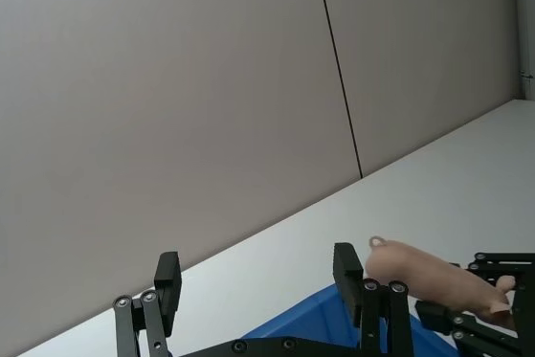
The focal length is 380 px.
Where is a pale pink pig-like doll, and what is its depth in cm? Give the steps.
Pixel: (433, 279)
Edges: (436, 301), (448, 263)
Span in pixels = sqrt((448 - 436)^2 + (301 - 263)^2) = 40 px
Actual span: about 2.5 cm
Distance = focal length * actual span / span in pixels = 380 * 2.5 / 40 = 23.8 cm
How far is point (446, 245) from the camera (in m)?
0.475
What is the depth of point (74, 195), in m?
0.494
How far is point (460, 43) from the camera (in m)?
0.711
